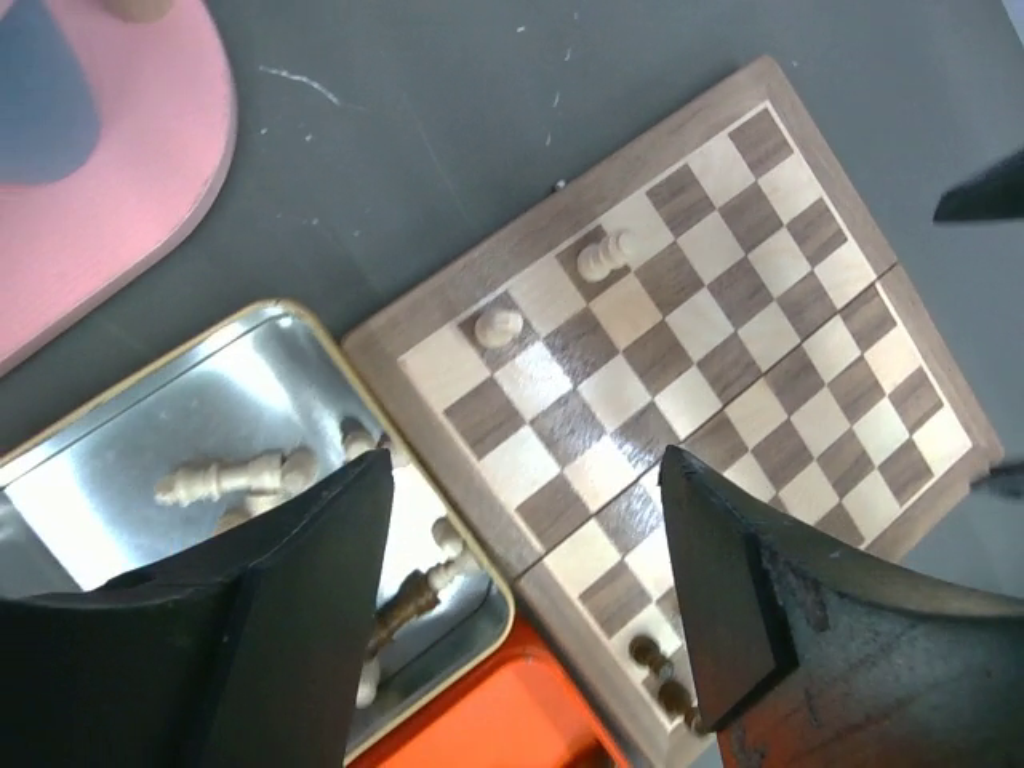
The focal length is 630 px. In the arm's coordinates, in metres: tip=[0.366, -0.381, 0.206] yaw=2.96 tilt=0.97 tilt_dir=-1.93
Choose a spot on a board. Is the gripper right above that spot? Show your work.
Board: pixel (762, 336)
Going straight down, the gripper lands at: (445, 448)
Offset right in the picture ≈ 0.173 m
Offset up in the picture ≈ 0.060 m
Picture right, in the arm's axes = (cos(yaw), sin(yaw)) = (cos(2.96), sin(2.96)) = (-0.984, 0.181)
Picture up, in the arm's axes = (-sin(yaw), cos(yaw)) = (-0.181, -0.984)
Move = offset right * picture right + offset up * picture up = 0.173 * (-0.984, 0.181) + 0.060 * (-0.181, -0.984) = (-0.181, -0.028) m
Goal = tip + move = (0.366, -0.381) + (-0.181, -0.028) = (0.185, -0.409) m
Distance to move = sqrt((-0.181)^2 + (-0.028)^2) = 0.183 m
Lined up (within 0.02 m)? 0.183 >= 0.02, so no
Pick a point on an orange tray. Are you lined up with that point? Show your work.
Orange tray: pixel (517, 712)
Going straight down, the gripper lands at: (445, 448)
Offset right in the picture ≈ 0.043 m
Offset up in the picture ≈ -0.142 m
Picture right, in the arm's axes = (cos(yaw), sin(yaw)) = (cos(2.96), sin(2.96)) = (-0.984, 0.181)
Picture up, in the arm's axes = (-sin(yaw), cos(yaw)) = (-0.181, -0.984)
Move = offset right * picture right + offset up * picture up = 0.043 * (-0.984, 0.181) + (-0.142) * (-0.181, -0.984) = (-0.017, 0.148) m
Goal = tip + move = (0.366, -0.381) + (-0.017, 0.148) = (0.349, -0.233) m
Distance to move = sqrt((-0.017)^2 + 0.148^2) = 0.149 m
Lined up (within 0.02 m)? 0.149 >= 0.02, so no
